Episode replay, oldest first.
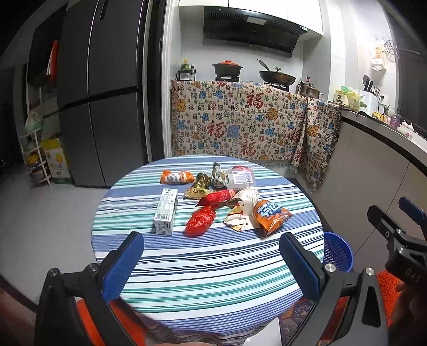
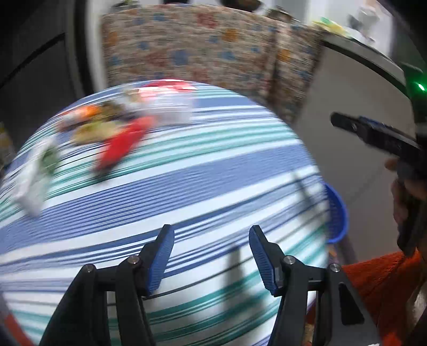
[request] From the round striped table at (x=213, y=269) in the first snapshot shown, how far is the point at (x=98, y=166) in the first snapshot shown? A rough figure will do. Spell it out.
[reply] Fifty-one inches.
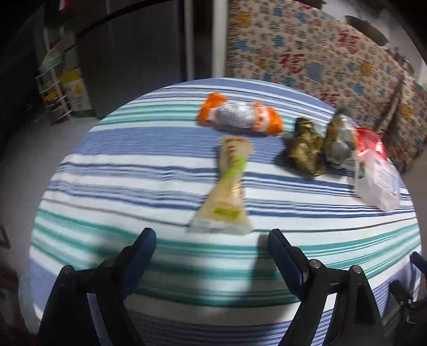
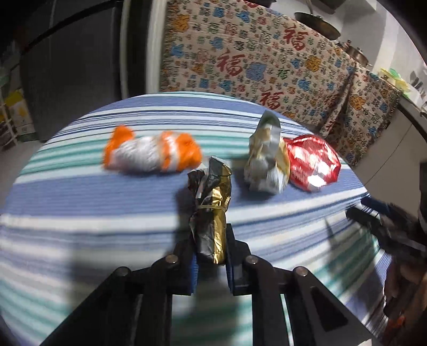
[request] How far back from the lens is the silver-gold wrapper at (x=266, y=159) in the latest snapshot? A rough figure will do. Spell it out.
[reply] Six inches.
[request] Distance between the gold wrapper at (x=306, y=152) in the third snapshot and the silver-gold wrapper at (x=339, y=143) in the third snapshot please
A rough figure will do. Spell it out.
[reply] Two inches.
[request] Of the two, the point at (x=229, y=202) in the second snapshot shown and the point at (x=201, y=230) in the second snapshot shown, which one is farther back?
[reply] The point at (x=229, y=202) in the second snapshot shown.
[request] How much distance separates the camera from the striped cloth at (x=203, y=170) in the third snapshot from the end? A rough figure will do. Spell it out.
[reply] Eight inches.
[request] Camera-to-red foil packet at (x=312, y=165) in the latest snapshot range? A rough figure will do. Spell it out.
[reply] Seven inches.
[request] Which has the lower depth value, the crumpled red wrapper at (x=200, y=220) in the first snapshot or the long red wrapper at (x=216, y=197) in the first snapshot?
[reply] The crumpled red wrapper.
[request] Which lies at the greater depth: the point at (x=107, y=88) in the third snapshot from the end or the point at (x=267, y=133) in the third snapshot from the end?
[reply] The point at (x=107, y=88) in the third snapshot from the end.
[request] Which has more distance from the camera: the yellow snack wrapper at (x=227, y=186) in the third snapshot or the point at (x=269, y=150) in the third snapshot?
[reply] The point at (x=269, y=150) in the third snapshot.
